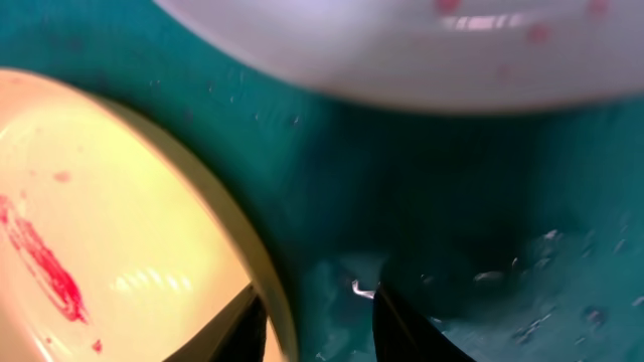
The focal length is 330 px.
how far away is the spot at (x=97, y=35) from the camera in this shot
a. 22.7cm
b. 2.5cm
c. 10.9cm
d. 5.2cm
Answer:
c. 10.9cm
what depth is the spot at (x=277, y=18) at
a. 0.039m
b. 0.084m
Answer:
b. 0.084m
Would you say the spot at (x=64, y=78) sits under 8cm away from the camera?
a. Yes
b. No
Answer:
b. No
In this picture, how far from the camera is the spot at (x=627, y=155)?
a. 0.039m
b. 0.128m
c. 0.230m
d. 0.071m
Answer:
d. 0.071m
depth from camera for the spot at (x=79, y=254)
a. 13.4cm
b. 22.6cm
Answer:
a. 13.4cm
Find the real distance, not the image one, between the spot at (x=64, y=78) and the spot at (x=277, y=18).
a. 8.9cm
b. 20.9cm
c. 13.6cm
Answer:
a. 8.9cm
